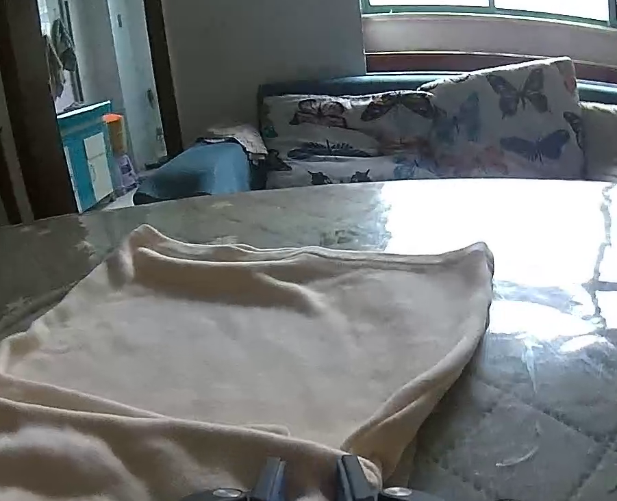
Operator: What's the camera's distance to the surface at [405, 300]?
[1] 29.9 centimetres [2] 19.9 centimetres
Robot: 1
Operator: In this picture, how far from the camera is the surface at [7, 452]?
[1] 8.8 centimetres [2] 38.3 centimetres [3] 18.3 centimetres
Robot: 3
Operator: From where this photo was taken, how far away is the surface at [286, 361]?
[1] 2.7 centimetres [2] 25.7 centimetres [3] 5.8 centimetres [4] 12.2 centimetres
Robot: 2
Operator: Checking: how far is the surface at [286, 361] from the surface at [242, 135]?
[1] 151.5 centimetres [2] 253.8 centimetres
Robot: 1
